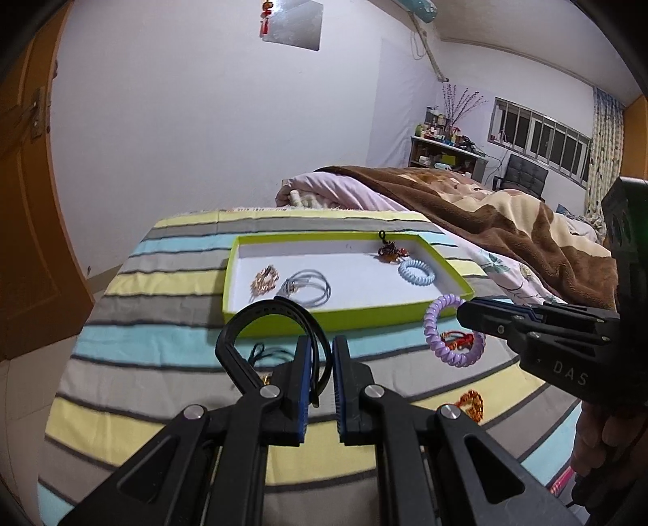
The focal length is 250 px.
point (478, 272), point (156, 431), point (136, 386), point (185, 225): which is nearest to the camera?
point (156, 431)

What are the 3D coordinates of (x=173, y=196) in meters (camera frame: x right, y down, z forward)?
(-0.741, -0.410, 1.052)

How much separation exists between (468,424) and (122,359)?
26.6 cm

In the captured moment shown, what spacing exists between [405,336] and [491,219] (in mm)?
666

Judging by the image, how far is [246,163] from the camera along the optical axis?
1.232 m

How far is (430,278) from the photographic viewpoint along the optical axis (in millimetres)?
317

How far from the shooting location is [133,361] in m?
0.177

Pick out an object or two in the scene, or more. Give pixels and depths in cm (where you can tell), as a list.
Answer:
- black band (259, 320)
- rose-gold clip (265, 279): 28.9 cm
- purple coil tie (452, 330)
- striped bedspread (162, 283): 27.1 cm
- pale blue coil tie (416, 272)
- dark beaded charm (390, 250): 34.9 cm

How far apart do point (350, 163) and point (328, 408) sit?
1863mm

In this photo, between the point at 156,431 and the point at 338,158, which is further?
the point at 338,158

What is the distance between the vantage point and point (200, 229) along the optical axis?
0.395 m

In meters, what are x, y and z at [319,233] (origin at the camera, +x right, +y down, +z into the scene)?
(-0.001, -0.062, 0.344)

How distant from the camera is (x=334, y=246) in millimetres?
356

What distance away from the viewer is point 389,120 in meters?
1.771

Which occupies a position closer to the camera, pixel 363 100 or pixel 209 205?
pixel 209 205

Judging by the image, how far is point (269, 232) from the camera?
0.400 m

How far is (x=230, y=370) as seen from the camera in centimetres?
11.2

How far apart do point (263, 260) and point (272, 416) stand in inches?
10.89
